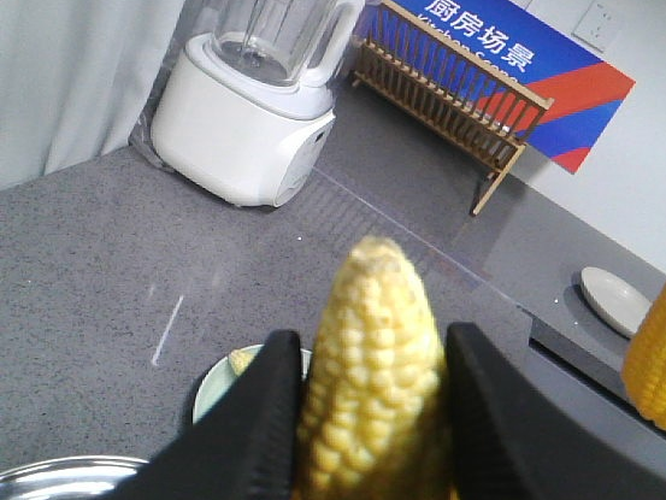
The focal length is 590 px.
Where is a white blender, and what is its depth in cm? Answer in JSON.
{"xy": [245, 116], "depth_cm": 74.1}
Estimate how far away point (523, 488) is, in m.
0.069
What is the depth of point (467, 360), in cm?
9.9
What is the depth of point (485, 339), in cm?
11.0
